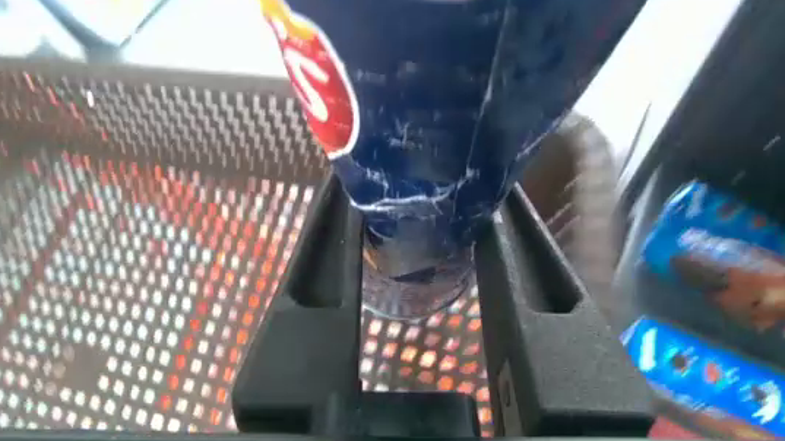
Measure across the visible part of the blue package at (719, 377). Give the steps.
Actual size ≈ 5.6 cm
Edge pixels: (705, 412), (730, 353)
Apparent size = sqrt((730 - 705)^2 + (412 - 353)^2) = 64 px
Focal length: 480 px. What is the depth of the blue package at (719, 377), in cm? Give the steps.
Depth = focal length * actual size / apparent size = 480 * 5.6 / 64 = 42.0 cm
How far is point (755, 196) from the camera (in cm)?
47.8
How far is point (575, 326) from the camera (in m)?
0.07
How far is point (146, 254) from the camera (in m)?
0.32
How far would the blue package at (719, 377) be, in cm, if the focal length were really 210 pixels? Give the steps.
Depth = focal length * actual size / apparent size = 210 * 5.6 / 64 = 18.4 cm
